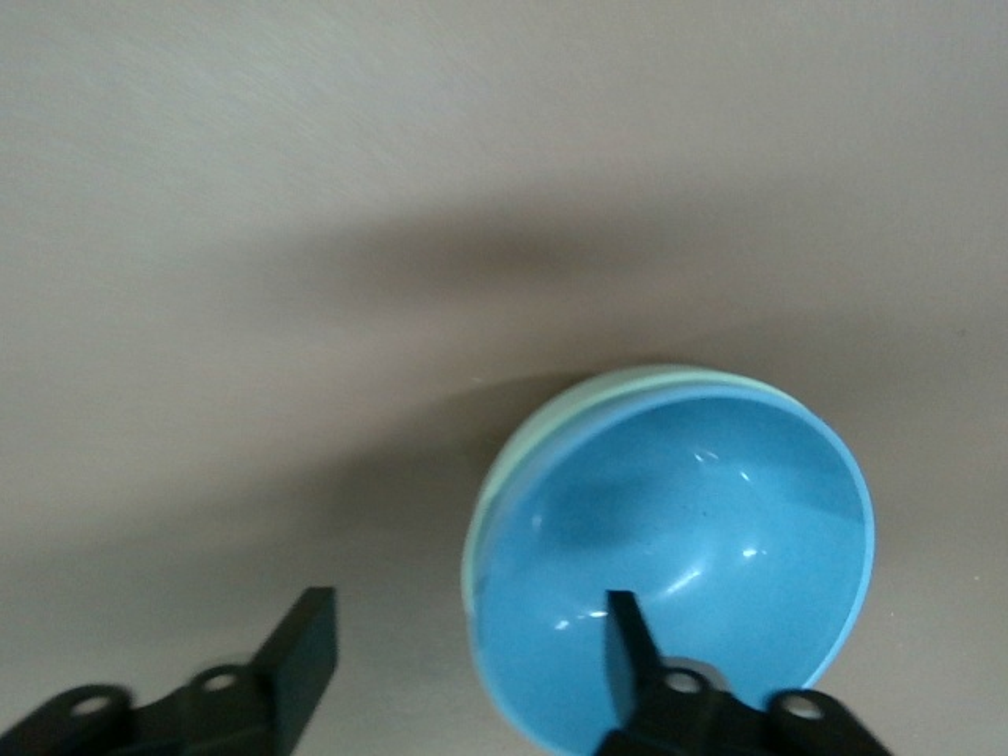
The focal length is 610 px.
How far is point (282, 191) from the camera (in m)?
0.198
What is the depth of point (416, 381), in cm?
22.7
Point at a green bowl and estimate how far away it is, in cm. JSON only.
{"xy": [478, 525], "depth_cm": 20.1}
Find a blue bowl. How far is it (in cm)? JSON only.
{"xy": [693, 552], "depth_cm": 24.2}
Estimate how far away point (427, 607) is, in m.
0.262
